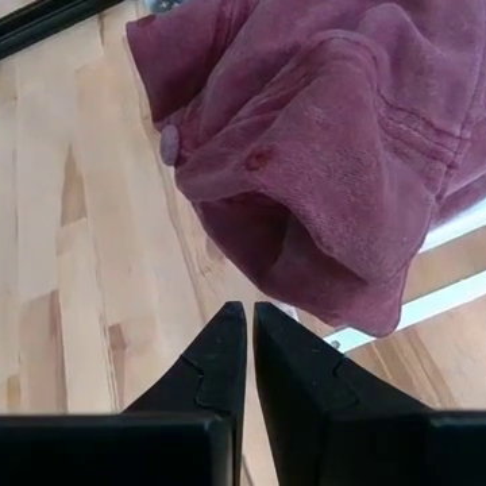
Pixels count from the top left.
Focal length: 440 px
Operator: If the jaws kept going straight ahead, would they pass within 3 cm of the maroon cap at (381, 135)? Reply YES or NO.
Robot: NO
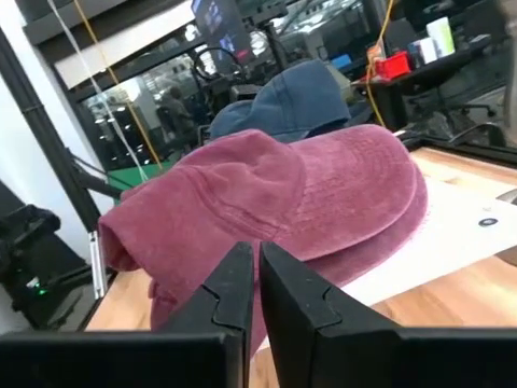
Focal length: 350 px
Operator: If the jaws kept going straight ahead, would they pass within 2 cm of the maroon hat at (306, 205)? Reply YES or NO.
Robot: NO
